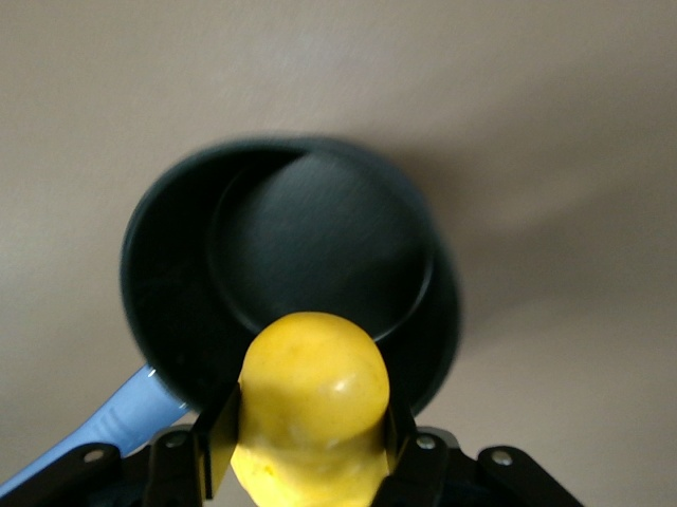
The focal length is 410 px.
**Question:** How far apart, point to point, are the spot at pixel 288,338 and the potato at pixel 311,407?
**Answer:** Roughly 2.6 cm.

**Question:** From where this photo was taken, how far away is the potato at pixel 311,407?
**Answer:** Roughly 13.3 cm.

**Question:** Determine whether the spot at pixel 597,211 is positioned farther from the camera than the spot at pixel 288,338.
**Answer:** Yep.

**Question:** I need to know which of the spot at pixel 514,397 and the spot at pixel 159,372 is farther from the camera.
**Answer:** The spot at pixel 514,397.

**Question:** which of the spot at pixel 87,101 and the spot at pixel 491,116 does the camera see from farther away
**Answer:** The spot at pixel 87,101.

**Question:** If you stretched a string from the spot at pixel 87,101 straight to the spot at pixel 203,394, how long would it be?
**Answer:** Roughly 20.7 cm.

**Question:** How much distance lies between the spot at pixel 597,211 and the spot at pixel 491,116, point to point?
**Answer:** Roughly 8.6 cm.

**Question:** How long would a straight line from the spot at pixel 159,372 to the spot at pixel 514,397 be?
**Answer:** Roughly 23.9 cm.

